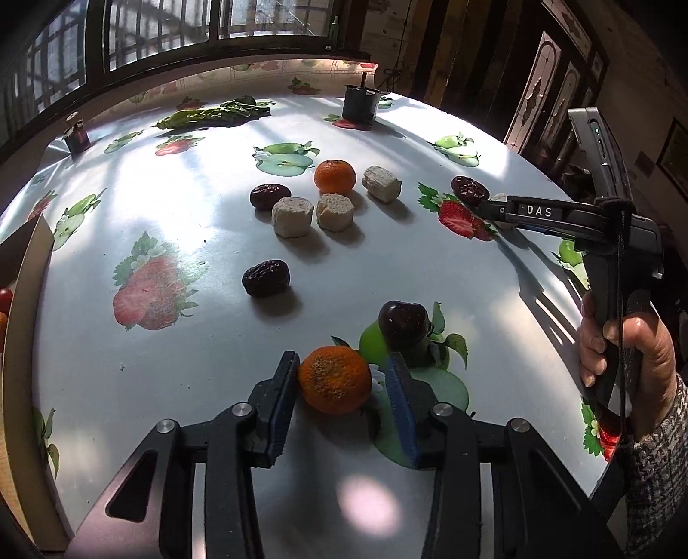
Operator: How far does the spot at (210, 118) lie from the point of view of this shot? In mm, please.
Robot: 311mm
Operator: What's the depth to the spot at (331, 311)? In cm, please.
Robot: 14.8cm
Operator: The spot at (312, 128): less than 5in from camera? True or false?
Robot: False
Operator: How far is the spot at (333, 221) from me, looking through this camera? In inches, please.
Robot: 7.2in
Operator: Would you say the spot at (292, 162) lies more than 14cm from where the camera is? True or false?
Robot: True
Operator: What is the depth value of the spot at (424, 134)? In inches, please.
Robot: 14.7in
